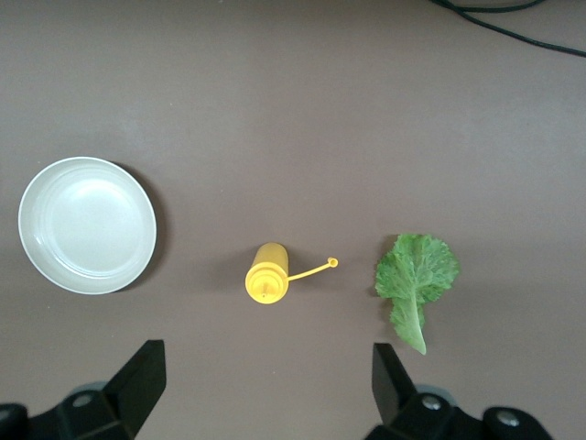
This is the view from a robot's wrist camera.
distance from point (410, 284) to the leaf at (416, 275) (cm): 1.5
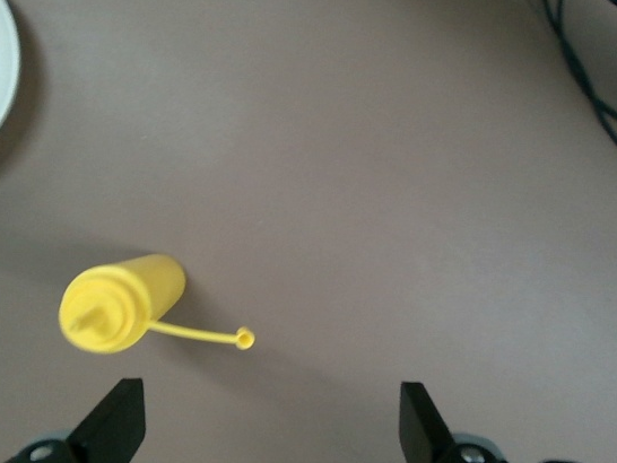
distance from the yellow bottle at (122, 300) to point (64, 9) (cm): 28.2
